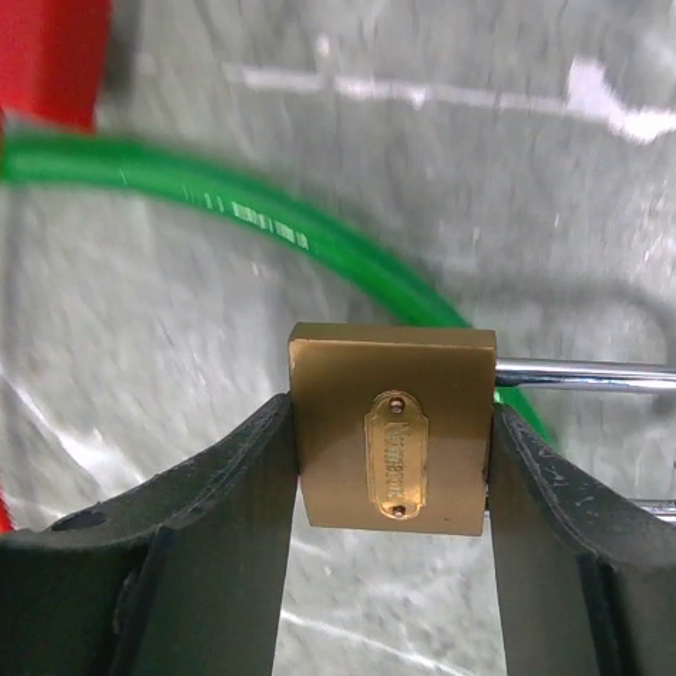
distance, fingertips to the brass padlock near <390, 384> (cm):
2
